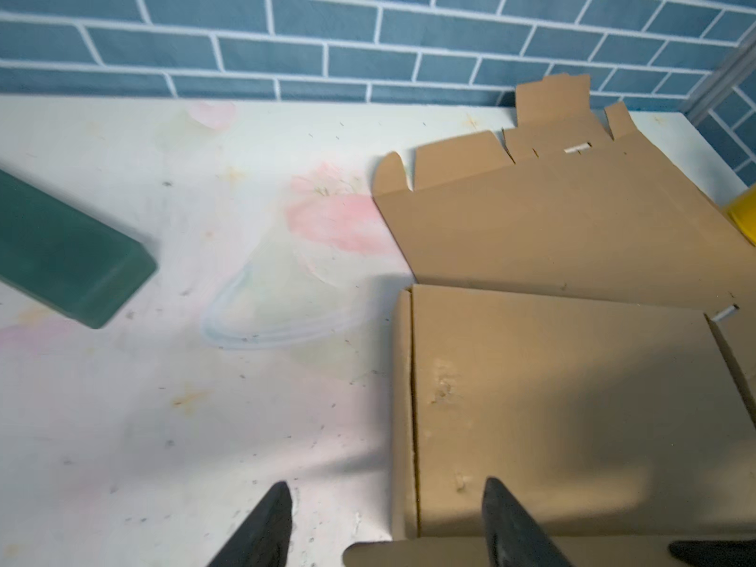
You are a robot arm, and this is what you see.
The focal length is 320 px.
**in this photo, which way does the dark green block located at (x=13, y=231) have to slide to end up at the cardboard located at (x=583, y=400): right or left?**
Right.

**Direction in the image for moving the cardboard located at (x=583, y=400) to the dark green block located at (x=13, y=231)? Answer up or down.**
Up.

